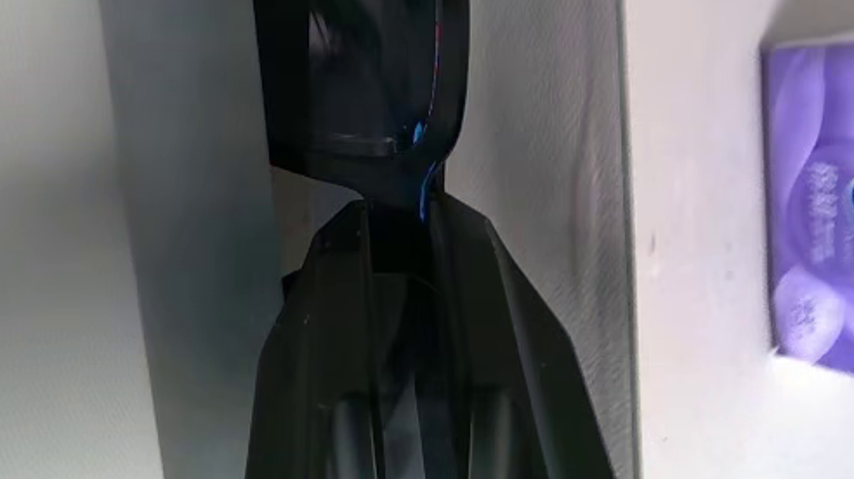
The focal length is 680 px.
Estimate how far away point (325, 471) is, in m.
0.08
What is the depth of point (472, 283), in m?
0.10
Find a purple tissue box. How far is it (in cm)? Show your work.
Position in the image: (839, 96)
Opposite edges: (839, 39), (839, 368)
Apparent size = 368 - 39 = 329 px
True size: about 11.4 cm
Depth = focal length * true size / apparent size = 680 * 11.4 / 329 = 23.6 cm
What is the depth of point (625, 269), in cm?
13.0
